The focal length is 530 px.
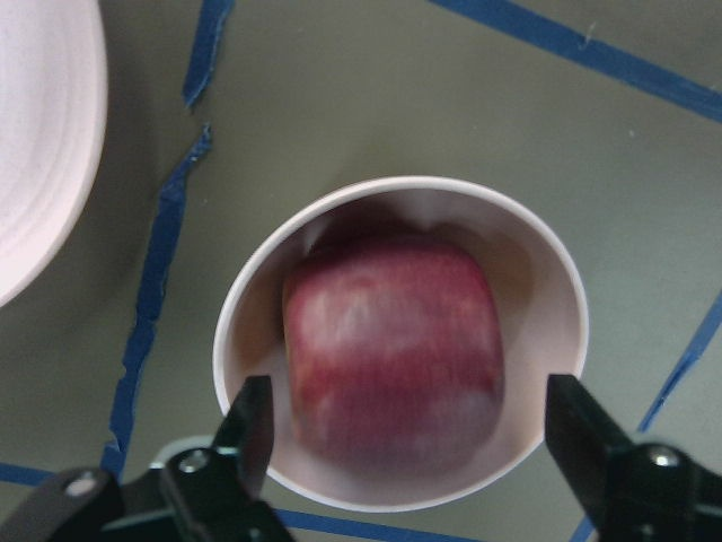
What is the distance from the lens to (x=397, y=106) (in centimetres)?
19.0

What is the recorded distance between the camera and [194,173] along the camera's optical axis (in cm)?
19.0

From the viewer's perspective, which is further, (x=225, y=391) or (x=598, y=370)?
(x=598, y=370)

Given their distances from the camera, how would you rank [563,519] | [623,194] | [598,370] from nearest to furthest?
[623,194]
[598,370]
[563,519]

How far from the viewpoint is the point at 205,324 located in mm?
212

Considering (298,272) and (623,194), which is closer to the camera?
(298,272)

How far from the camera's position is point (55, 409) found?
0.218 m

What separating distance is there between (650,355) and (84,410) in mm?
251

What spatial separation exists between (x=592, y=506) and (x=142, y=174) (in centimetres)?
17.1

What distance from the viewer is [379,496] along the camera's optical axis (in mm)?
188

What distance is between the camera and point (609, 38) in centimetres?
19.0

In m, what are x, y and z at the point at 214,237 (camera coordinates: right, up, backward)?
(-0.059, 0.012, -0.200)

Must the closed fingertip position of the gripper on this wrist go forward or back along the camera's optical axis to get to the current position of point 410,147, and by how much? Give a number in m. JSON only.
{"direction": "forward", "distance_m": 0.037}

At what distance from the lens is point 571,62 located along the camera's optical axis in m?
0.192

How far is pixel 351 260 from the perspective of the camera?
0.547 feet

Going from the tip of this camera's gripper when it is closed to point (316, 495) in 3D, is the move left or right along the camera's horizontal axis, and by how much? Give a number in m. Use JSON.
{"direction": "left", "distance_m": 0.030}

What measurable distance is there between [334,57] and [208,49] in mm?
42

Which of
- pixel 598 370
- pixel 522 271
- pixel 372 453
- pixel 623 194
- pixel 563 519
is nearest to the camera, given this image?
pixel 372 453

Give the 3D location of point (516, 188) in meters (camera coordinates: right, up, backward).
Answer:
(0.057, 0.032, -0.207)

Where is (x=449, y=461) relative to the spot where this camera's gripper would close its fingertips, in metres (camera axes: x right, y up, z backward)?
(0.014, -0.022, -0.008)

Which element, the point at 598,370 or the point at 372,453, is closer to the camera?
the point at 372,453

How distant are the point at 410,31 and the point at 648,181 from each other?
11.3 cm

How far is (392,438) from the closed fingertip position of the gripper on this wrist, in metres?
0.013

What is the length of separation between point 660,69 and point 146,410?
0.804 ft

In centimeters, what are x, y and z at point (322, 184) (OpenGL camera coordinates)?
(-1.8, 3.2, -19.7)

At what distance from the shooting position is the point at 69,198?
0.164m

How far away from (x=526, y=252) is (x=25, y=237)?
0.545ft
